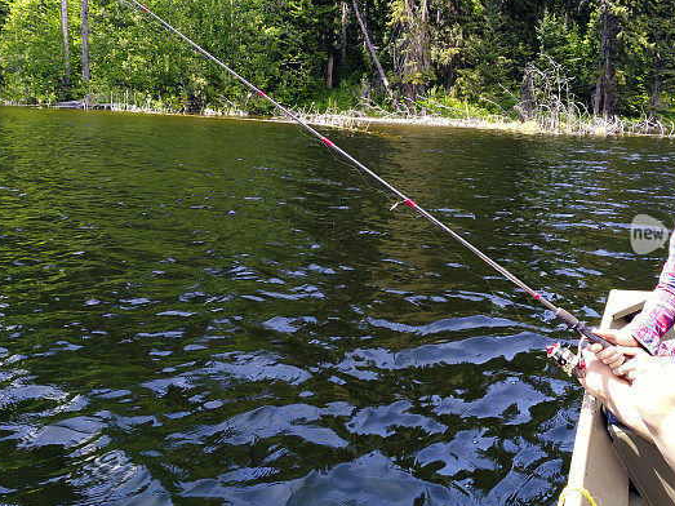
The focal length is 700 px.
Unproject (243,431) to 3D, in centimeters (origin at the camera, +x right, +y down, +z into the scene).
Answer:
(-61, 116, 467)

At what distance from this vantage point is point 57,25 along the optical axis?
43381mm

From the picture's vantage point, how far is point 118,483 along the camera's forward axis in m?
4.08

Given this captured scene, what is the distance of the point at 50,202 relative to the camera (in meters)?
11.7

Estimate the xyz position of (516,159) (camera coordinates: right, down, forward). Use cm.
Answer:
(531, -277, 2027)

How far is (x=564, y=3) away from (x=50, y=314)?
160 feet

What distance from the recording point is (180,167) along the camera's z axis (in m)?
16.4

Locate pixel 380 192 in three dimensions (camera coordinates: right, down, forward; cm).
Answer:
(87, -121, 1404)

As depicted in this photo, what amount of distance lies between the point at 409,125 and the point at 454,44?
781 cm

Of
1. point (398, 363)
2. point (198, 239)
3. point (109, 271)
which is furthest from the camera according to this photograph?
point (198, 239)

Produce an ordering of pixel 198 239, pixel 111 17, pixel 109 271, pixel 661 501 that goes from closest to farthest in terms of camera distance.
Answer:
1. pixel 661 501
2. pixel 109 271
3. pixel 198 239
4. pixel 111 17

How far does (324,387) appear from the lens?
533 cm

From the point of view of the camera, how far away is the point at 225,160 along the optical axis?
1805cm

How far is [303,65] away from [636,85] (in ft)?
70.7

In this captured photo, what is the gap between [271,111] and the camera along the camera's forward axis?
38620 mm

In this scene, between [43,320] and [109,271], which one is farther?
[109,271]

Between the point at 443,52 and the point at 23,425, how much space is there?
1456 inches

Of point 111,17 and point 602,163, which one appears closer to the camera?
point 602,163

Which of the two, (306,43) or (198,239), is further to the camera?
(306,43)

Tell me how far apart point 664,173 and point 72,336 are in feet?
53.7

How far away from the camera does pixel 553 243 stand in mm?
9839

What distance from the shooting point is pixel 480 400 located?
5.12m

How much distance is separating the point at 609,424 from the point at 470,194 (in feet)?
34.9
